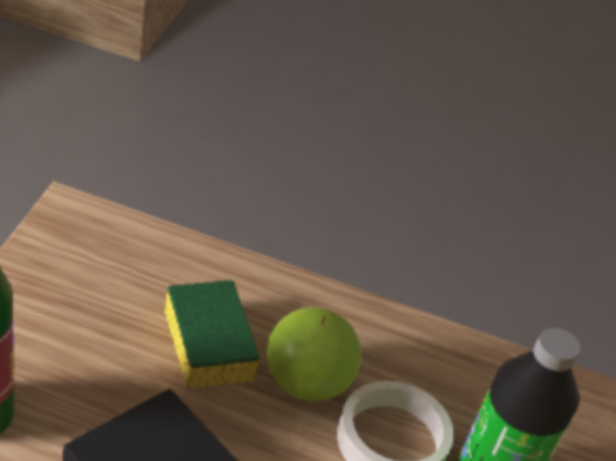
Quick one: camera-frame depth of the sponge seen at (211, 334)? approximately 98.4 cm
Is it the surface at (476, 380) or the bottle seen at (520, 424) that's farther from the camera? the surface at (476, 380)
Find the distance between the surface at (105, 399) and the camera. approximately 95.5 cm
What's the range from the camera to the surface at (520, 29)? approximately 283.3 cm
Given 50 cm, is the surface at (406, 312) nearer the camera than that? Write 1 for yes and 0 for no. 0
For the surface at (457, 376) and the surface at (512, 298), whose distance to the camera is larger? the surface at (512, 298)
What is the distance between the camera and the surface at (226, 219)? approximately 216.8 cm
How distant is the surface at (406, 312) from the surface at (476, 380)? approximately 9.5 cm
